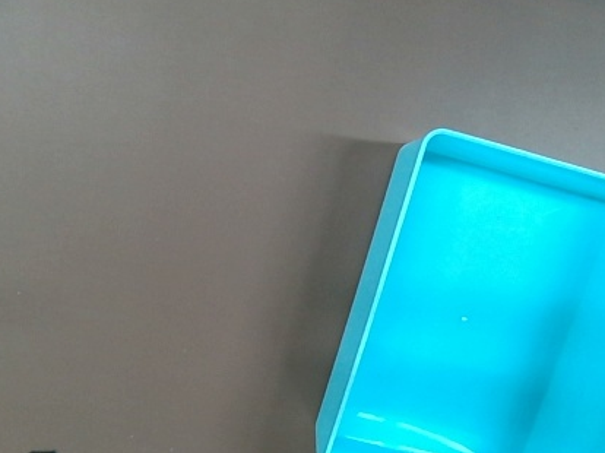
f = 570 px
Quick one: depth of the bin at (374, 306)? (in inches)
about 17.8 inches
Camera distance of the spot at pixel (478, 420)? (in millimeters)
about 580 millimeters
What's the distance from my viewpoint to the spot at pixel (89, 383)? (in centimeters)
about 54.0 centimeters
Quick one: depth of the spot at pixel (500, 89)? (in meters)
about 0.540 meters
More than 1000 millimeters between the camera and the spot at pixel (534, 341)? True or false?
false
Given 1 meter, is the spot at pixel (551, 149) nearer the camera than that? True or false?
true
